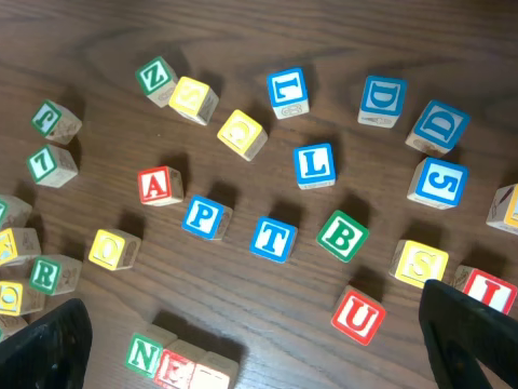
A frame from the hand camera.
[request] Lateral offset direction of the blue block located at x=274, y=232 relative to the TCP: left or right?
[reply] Right
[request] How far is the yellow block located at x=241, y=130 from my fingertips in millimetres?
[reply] About 221 millimetres
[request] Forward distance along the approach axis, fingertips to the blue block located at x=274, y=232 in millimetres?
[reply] About 169 millimetres
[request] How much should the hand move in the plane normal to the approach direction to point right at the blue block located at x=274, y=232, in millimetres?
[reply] 23 millimetres right; 74 millimetres down
